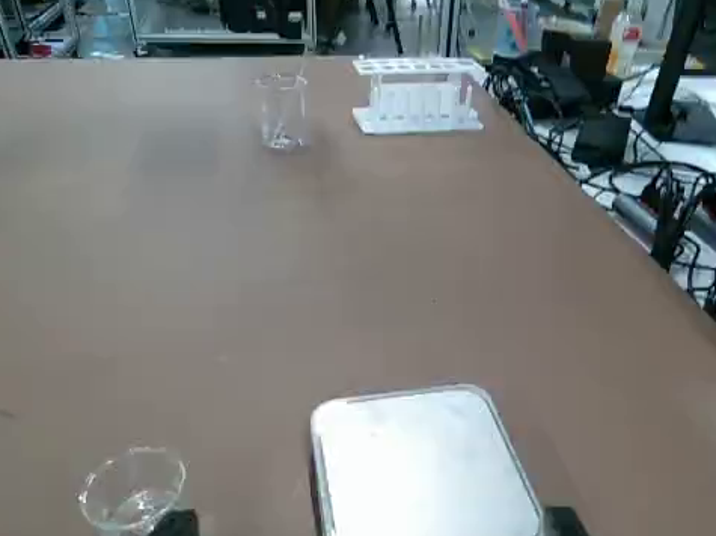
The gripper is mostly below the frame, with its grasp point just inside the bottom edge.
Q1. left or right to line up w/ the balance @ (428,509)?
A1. right

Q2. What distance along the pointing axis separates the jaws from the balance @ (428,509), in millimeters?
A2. 216 millimeters

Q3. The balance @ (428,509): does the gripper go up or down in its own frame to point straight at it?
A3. down

